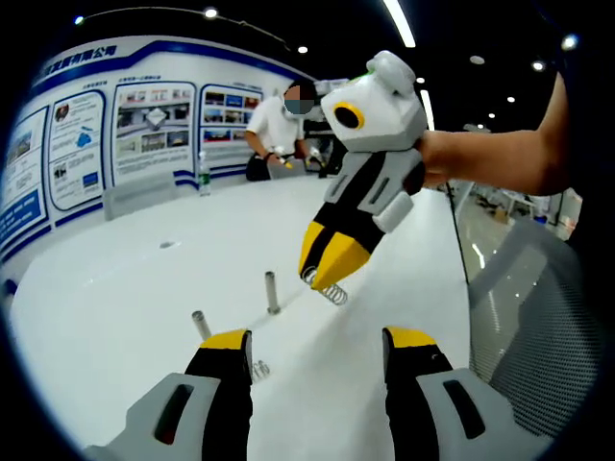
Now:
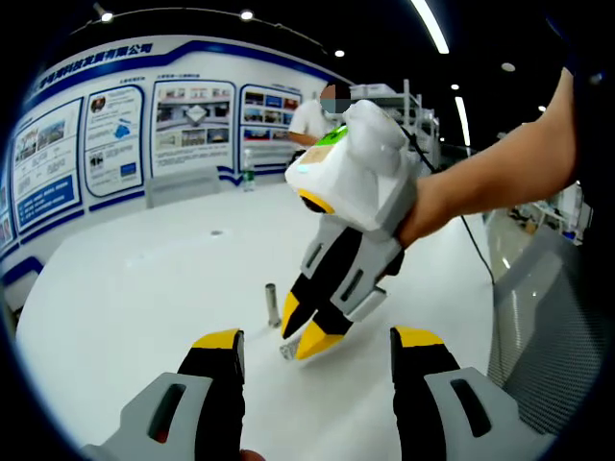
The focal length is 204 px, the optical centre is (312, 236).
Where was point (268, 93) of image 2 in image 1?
[229, 93]
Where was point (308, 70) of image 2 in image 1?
[270, 67]
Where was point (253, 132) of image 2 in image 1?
[213, 133]
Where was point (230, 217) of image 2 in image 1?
[181, 226]
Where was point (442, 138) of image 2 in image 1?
hidden
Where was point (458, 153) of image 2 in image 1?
hidden
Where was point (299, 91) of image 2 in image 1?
[260, 89]
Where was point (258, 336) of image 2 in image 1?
hidden
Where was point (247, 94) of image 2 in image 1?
[207, 94]
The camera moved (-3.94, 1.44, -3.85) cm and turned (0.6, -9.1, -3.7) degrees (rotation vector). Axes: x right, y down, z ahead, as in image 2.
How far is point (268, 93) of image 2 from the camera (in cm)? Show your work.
Match in image 1: (229, 93)
Lens distortion: too large to triangulate
Depth by eye ≈ 209.3 cm
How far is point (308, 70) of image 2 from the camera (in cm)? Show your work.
Match in image 1: (270, 67)
Lens distortion: too large to triangulate
Depth by eye ≈ 231.5 cm
